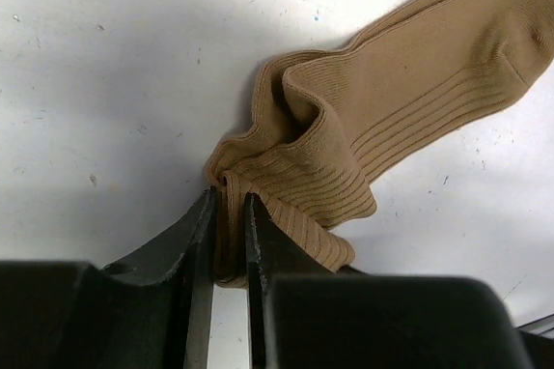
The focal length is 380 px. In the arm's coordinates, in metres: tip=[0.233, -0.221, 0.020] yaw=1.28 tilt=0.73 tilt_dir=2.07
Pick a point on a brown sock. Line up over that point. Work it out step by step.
Brown sock: pixel (454, 56)
Going straight down, the gripper lands at: (232, 199)
Gap right in the picture ≈ 0.131 m
Gap up in the picture ≈ 0.048 m
Picture right, in the arm's axes = (cos(yaw), sin(yaw)) = (cos(1.28), sin(1.28)) = (0.287, 0.958)
Picture up, in the arm's axes = (-sin(yaw), cos(yaw)) = (-0.958, 0.287)
Move = gap right × picture right + gap up × picture up = 0.131 × (0.287, 0.958) + 0.048 × (-0.958, 0.287) = (-0.008, 0.139) m
Target = tip + move = (0.233, -0.221) + (-0.008, 0.139) = (0.225, -0.082) m
Distance to move = √((-0.008)² + 0.139²) = 0.139 m
Lined up already (within 0.02 m)? 0.139 ≥ 0.02, so no
